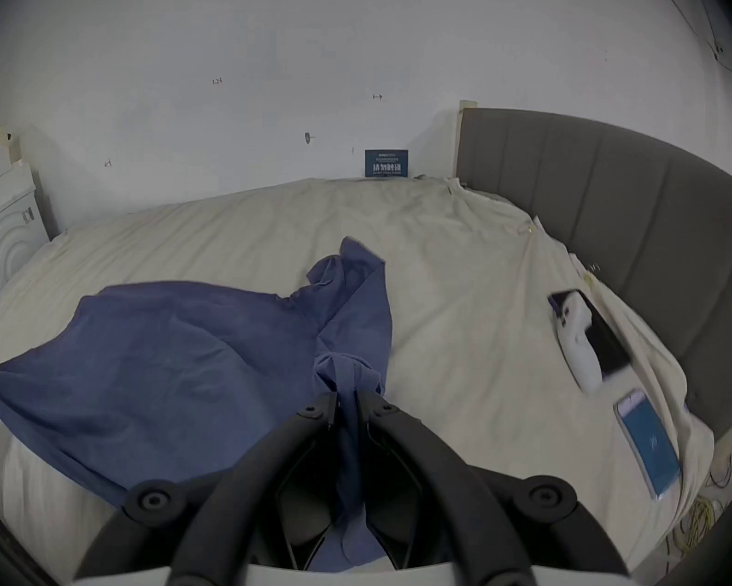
[INFO] the point at column 541, row 417 z-depth: 21.7 cm
[INFO] the point at column 316, row 96/the point at column 291, row 181 farther from lens: The point at column 291, row 181
[INFO] closer one (the point at column 370, row 151, the point at column 433, row 327): The point at column 433, row 327
[INFO] distance camera to the point at column 467, row 354: 28.6 cm
[INFO] the point at column 489, row 115 distance to camera: 62.9 cm
[INFO] Euclidean the point at column 291, row 181–the point at column 489, row 115: 76.4 cm
[INFO] the point at column 316, row 96 to the point at column 370, row 151 dist: 30.2 cm
